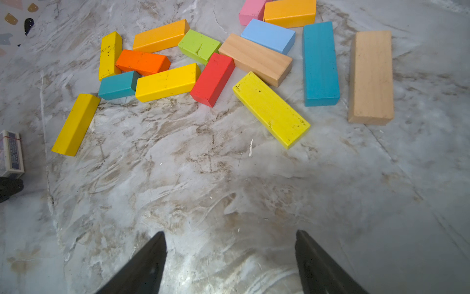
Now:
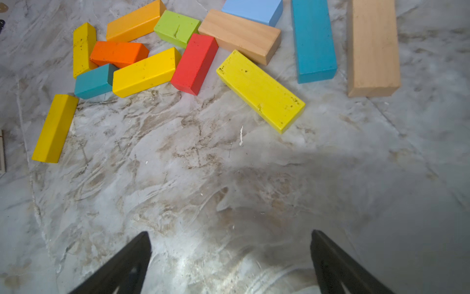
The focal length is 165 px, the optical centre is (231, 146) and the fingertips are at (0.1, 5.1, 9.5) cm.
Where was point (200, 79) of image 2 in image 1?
[217, 93]
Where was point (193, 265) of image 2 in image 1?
[198, 263]
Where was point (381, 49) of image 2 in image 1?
[378, 85]
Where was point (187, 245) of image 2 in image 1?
[194, 243]
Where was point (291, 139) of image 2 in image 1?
[295, 155]
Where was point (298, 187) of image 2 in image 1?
[300, 198]
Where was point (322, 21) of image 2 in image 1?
[328, 55]
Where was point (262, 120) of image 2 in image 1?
[270, 136]
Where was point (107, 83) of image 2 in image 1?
[130, 88]
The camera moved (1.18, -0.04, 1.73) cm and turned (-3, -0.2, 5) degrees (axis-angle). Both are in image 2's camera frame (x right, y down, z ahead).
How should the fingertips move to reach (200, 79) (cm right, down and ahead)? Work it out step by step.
In image 1: (217, 93)
Lens distortion: small
Corrected for the turn = (217, 93) rotated by (3, 0.2, -5) degrees = (212, 85)
Shift in x = 212 - 200 = 12 px
Pixels from centre = 212 - 231 = -19 px
Depth = (focal length * move right - pixels from centre * move ahead) / shift = (165 * 1.18 - (-19) * 1.73) / 12 = (194.7 - (-32.87)) / 12 = 227.57 / 12 = 19.0 cm
Right of the camera ~ -3.6 cm
Down from the camera ~ -7.2 cm
Offset = (right, down, depth) - fingertips = (-3.6, -7.2, 19.0) - (0.1, 5.1, 9.5) = (-3.7, -12.3, 9.5) cm
Would the fingertips close on that exact spot? no
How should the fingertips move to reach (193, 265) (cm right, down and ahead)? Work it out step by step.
In image 1: (198, 263)
Lens distortion: small
Corrected for the turn = (198, 263) rotated by (3, 0.2, -5) degrees = (209, 253)
Shift in x = 209 - 193 = 16 px
Pixels from centre = 209 - 231 = -22 px
Depth = (focal length * move right - pixels from centre * move ahead) / shift = (165 * 1.18 - (-22) * 1.73) / 16 = (194.7 - (-38.06)) / 16 = 232.76 / 16 = 14.5 cm
Right of the camera ~ -3.4 cm
Down from the camera ~ 9.7 cm
Offset = (right, down, depth) - fingertips = (-3.4, 9.7, 14.5) - (0.1, 5.1, 9.5) = (-3.5, 4.6, 5.0) cm
Would the fingertips close on that exact spot? no
